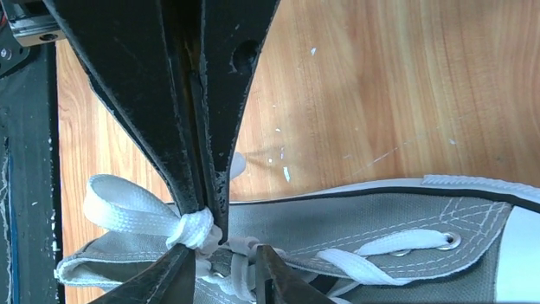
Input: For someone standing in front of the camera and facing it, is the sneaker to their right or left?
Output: Left.
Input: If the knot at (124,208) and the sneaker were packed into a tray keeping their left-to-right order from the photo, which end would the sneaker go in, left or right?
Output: Right.
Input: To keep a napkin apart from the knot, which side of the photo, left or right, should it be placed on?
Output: Right.
